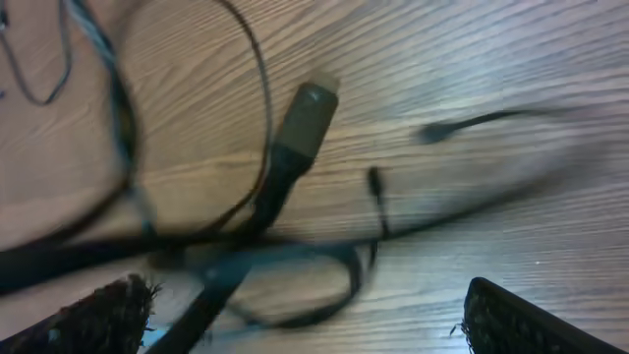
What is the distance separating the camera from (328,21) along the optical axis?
0.974 feet

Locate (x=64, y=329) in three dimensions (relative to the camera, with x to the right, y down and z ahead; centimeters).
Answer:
(-4.9, 3.1, 6.2)

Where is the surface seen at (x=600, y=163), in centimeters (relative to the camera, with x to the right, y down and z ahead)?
(20.9, -0.8, 22.9)

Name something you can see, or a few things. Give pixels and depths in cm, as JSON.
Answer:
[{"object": "silvery plug", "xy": [310, 110], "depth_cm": 31.2}]

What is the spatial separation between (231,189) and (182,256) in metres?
0.132

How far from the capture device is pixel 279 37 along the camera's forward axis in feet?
1.050

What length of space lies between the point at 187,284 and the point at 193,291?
0.49 inches

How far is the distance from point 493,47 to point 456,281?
0.651ft

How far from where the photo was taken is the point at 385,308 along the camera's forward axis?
1.036ft

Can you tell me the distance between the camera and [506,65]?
9.61 inches

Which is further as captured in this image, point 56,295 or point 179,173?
point 56,295

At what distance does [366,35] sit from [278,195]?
0.593ft

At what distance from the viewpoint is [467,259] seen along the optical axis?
0.909 feet

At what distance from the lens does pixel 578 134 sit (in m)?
0.232

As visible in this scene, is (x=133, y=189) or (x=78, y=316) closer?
(x=78, y=316)

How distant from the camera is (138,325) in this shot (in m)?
0.088

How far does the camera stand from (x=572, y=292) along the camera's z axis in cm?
24.9
